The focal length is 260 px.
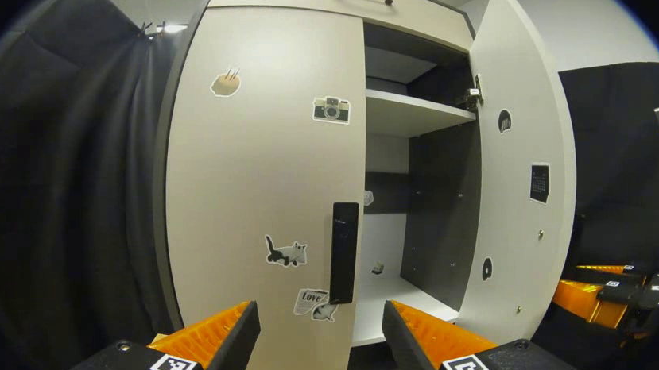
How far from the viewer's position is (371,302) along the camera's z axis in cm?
49.9

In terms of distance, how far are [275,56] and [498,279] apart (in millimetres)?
491

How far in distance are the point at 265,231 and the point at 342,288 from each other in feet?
0.38

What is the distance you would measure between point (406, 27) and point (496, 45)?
0.547ft

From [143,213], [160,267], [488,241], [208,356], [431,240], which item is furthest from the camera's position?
[143,213]

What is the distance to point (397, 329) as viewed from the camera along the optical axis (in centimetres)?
10.9

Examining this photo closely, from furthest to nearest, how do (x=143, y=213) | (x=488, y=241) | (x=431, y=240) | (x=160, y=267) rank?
(x=143, y=213)
(x=431, y=240)
(x=488, y=241)
(x=160, y=267)

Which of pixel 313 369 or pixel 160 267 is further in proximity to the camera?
pixel 313 369

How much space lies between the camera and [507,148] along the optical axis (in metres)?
0.33

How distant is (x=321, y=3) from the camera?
1.007ft

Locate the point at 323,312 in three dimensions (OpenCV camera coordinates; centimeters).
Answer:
(-0.7, 19.4, 30.2)

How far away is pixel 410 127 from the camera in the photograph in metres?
0.52

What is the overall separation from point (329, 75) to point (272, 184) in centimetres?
17.3

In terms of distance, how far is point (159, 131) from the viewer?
0.24m

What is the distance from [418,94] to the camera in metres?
0.58

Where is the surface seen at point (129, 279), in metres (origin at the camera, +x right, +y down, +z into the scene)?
(-0.668, 0.353, 0.601)

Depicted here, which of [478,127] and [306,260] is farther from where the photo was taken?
[478,127]

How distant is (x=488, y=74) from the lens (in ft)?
1.14

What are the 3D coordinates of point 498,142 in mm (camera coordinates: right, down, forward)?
(276, -81, 344)

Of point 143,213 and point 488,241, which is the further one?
point 143,213

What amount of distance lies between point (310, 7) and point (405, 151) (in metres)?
0.46

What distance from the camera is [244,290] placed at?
276 mm

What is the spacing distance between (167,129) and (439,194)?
514 mm
